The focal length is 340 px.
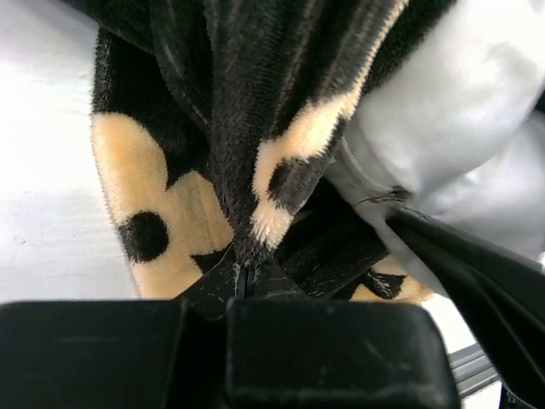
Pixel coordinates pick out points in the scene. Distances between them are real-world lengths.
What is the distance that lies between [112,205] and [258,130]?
89 millimetres

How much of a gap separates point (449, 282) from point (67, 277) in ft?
0.526

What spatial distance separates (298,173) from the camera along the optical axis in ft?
0.311

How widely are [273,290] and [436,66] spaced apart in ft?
0.257

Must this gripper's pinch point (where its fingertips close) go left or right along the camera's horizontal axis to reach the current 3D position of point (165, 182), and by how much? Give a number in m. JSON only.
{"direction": "left", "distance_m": 0.041}

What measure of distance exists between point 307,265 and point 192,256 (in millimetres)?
55

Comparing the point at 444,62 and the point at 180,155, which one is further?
the point at 180,155

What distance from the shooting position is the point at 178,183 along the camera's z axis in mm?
156

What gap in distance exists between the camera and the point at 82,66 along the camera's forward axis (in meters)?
0.149

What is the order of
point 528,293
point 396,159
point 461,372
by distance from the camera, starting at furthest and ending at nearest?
point 461,372 > point 396,159 > point 528,293

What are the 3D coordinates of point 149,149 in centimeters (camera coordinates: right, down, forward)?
(-5.2, -2.6, 14.9)

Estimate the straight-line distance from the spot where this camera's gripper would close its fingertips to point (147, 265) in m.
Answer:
0.052

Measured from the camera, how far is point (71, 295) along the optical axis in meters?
0.156

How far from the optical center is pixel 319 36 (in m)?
0.091

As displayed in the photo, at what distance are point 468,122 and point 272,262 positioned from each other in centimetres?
7.5

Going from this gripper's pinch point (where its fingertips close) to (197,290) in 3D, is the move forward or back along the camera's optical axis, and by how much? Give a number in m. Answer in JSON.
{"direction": "back", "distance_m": 0.062}

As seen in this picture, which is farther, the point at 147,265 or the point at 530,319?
the point at 147,265

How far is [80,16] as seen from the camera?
14.7 centimetres

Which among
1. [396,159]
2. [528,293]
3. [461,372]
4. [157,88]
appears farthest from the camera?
[461,372]

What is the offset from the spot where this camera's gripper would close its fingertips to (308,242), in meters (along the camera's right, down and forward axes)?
(0.026, 0.000, 0.010)

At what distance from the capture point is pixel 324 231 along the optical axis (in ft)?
0.532

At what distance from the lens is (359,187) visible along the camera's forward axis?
12.7 cm

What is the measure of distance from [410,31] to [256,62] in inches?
1.71

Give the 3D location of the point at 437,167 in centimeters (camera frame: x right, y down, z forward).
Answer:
(5.7, -1.3, 11.0)

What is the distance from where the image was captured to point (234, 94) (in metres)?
0.102

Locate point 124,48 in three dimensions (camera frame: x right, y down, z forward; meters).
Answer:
(-0.059, -0.066, 0.137)

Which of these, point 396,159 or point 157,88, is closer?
point 396,159
